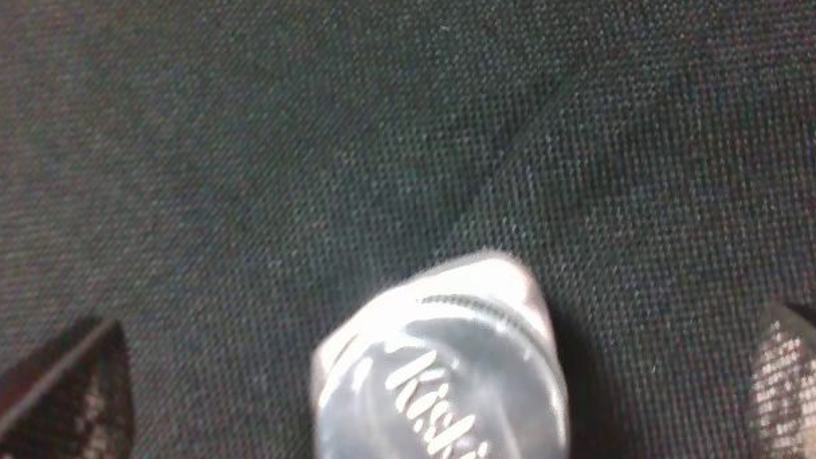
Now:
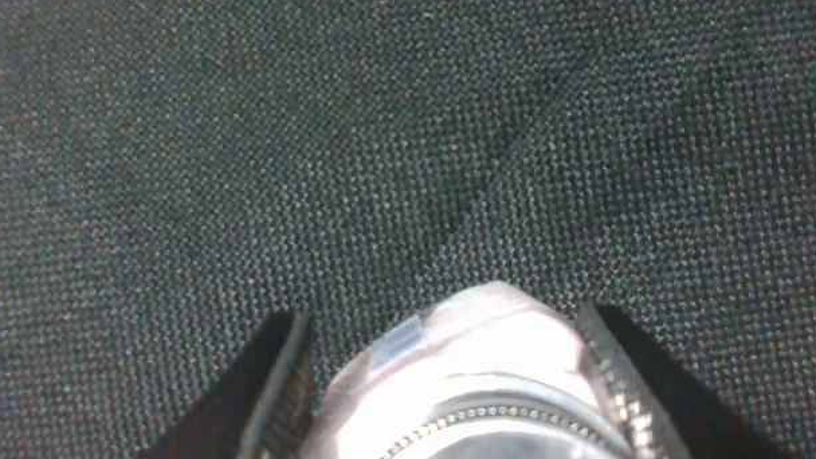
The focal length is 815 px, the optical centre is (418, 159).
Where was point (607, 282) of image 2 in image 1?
[594, 254]
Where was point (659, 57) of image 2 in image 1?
[638, 64]
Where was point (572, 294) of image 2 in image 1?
[564, 264]
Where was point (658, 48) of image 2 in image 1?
[637, 57]
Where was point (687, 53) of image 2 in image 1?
[661, 60]
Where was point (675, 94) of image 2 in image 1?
[651, 95]
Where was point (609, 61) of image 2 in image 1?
[596, 67]
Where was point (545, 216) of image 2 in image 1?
[542, 198]
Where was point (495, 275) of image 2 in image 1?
[499, 249]
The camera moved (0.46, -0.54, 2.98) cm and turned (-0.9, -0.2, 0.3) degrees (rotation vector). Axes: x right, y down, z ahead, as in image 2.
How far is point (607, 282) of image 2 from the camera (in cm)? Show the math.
Same point in image 1: (594, 254)
Lens distortion: small
Corrected for the turn = (594, 254) rotated by (0.9, 0.2, -0.3) degrees = (597, 240)
Parallax in y = 240 - 282 = -42 px
Pixels from centre = 240 - 159 = 81 px
Depth = (focal length × move down - pixels from centre × move ahead) / parallax = (815 × (-0.54) - 81 × 2.98) / (-42) = (-440.1 - 241.38) / (-42) = -681.48 / (-42) = 16.2 cm
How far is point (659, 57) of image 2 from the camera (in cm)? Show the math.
Same point in image 1: (638, 64)
Lens distortion: small
Corrected for the turn = (638, 64) rotated by (0.9, 0.2, -0.3) degrees = (641, 50)
Parallax in x = 641 - 659 = -18 px
Pixels from centre = 641 - 418 = 223 px
Depth = (focal length × move right - pixels from centre × move ahead) / parallax = (815 × 0.46 - 223 × 2.98) / (-18) = (374.9 - 664.54) / (-18) = -289.64 / (-18) = 16.1 cm
